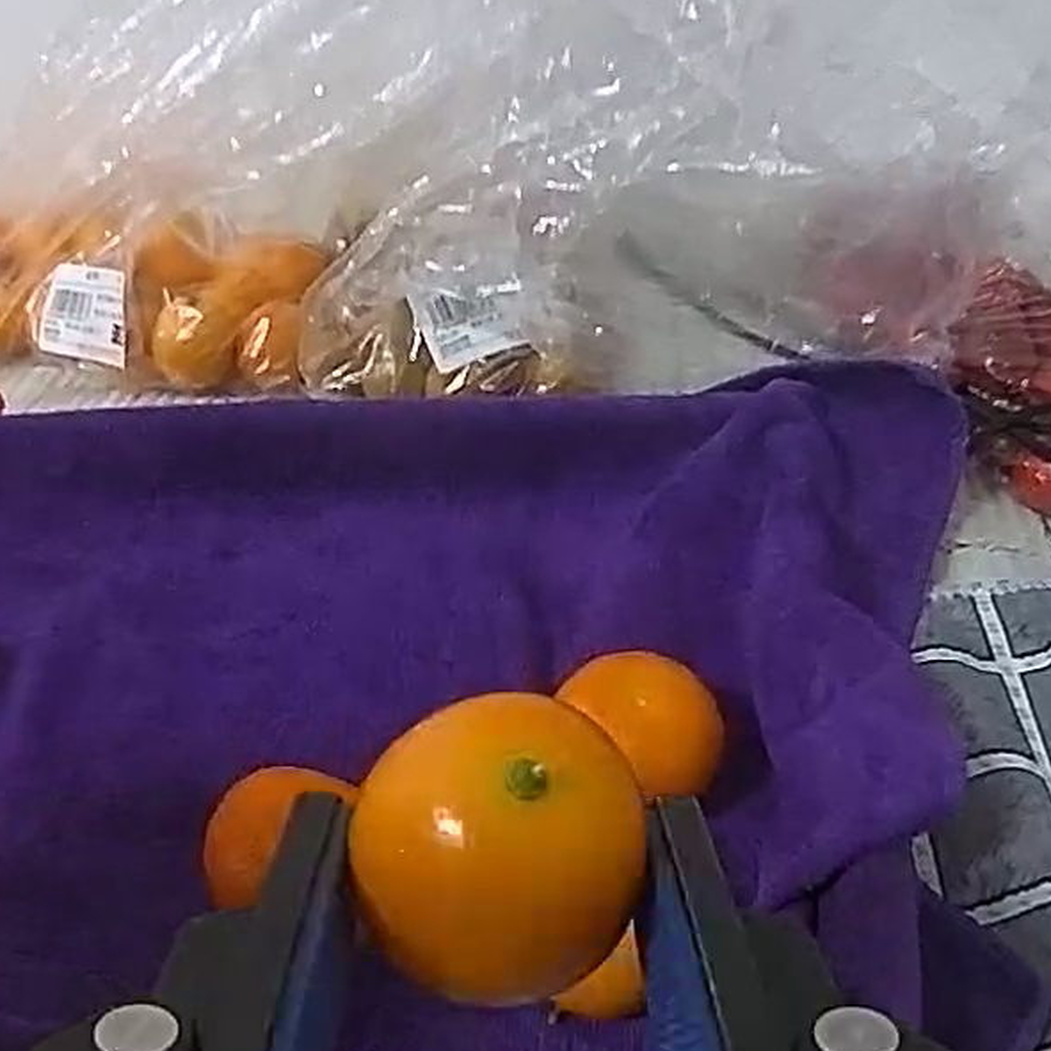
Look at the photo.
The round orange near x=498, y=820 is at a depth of ten centimetres.
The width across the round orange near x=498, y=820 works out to three centimetres.
